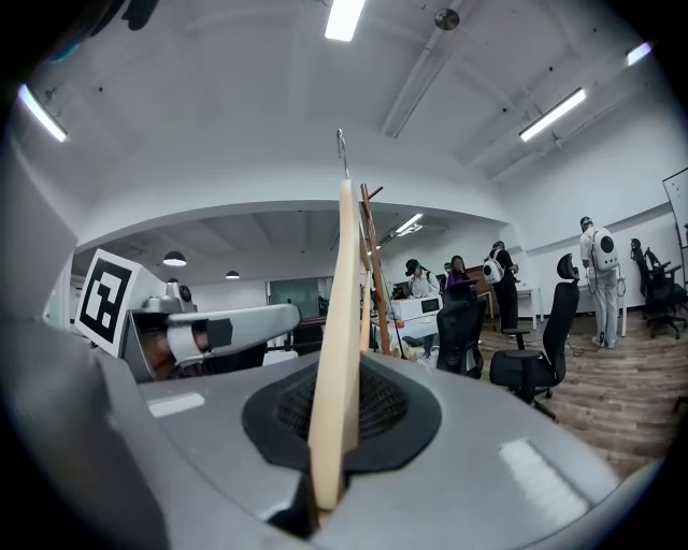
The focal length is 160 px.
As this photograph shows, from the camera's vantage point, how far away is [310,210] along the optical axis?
5.502 ft

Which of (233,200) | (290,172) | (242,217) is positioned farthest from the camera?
(242,217)

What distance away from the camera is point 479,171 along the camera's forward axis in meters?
2.406

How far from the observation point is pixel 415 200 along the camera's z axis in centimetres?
185.1

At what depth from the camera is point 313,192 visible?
1552mm

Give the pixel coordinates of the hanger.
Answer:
(340,321)

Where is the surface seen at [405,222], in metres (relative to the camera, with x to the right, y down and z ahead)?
(1.538, -1.322, 4.099)

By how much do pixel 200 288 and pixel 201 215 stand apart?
638.0 centimetres

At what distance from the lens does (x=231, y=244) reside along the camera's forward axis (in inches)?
207.11

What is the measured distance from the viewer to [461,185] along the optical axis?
85.84 inches

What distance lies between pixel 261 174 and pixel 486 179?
3.964 meters

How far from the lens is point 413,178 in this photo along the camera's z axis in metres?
1.932

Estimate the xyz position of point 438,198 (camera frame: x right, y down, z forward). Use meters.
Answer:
(1.247, -1.031, 1.968)

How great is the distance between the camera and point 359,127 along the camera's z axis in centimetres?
184.2

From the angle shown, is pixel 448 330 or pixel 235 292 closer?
pixel 448 330

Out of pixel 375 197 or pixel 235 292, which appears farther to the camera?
pixel 235 292

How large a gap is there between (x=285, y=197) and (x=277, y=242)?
194.65 inches

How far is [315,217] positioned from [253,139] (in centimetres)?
319.7
